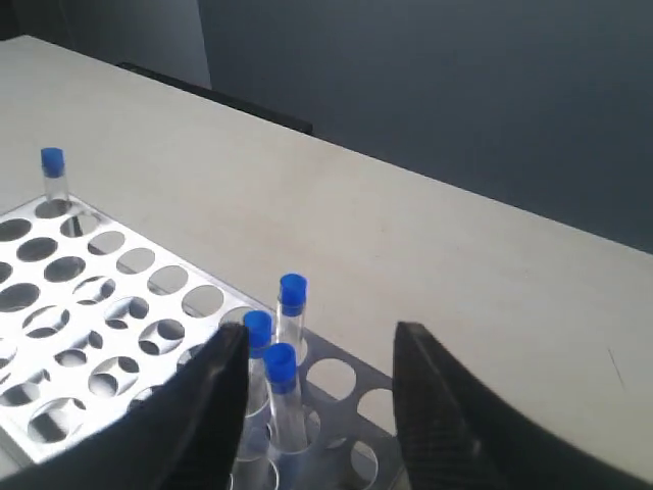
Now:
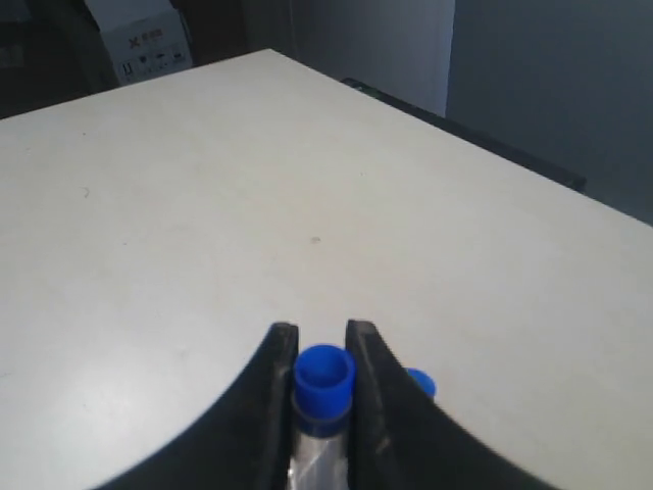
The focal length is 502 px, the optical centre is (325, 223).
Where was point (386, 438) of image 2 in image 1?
on the gripper
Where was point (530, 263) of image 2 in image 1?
[212, 156]
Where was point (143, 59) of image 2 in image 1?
out of view
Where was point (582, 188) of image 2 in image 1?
[310, 131]
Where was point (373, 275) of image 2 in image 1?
[105, 175]
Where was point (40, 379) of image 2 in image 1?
out of view
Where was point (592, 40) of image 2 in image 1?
[293, 20]
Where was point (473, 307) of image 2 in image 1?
[170, 182]
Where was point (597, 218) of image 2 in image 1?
[260, 128]
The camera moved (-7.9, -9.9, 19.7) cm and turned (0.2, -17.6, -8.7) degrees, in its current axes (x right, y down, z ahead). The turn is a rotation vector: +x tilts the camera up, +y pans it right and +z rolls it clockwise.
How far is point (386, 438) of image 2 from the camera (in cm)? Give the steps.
Match in image 1: it moves with the camera, so can't triangulate
Depth by eye: about 7.2 cm
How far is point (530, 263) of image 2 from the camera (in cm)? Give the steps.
Match in image 1: (212, 156)
Lens distortion: small
Corrected for the turn = (212, 156) rotated by (-0.2, 17.6, 8.7) degrees = (379, 155)
Disparity in x = 379 - 530 = -151 px
Pixels from centre = 379 - 325 = 54 px
Depth = (focal length * move right - pixels from centre * move ahead) / disparity = (502 * (-7.9) - 54 * 19.7) / (-151) = (-3965.8 - 1063.8) / (-151) = -5029.6 / (-151) = 33.3 cm
